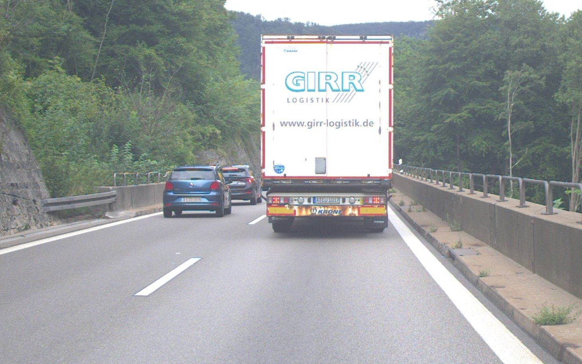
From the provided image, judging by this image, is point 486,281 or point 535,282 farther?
point 486,281

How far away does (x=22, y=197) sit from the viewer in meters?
29.6

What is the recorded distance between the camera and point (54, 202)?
106ft

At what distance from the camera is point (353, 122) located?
25429 mm

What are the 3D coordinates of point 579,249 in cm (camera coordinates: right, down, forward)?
(297, 69, 1395)

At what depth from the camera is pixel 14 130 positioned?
3101cm

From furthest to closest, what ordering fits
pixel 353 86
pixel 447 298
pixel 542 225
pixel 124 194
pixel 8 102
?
pixel 124 194 → pixel 8 102 → pixel 353 86 → pixel 542 225 → pixel 447 298

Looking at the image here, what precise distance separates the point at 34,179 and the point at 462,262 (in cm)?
1378

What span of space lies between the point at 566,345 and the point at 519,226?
8570 millimetres

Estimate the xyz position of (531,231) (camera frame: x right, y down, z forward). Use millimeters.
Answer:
(3166, 641, 17860)

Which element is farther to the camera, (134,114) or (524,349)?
(134,114)

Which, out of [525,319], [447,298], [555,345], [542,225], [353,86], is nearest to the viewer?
[555,345]

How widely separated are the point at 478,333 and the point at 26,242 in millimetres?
14758

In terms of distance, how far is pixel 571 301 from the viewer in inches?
537

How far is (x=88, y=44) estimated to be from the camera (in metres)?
78.7

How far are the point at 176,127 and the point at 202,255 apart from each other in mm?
55629

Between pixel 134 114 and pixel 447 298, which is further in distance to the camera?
pixel 134 114

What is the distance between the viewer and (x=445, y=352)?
435 inches

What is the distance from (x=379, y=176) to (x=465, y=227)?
2268 mm

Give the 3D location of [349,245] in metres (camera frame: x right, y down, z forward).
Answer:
(1.07, 1.16, 24.96)

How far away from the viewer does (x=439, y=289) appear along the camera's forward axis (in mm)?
16435

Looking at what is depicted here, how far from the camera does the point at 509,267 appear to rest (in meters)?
18.0

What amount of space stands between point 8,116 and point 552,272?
59.4ft
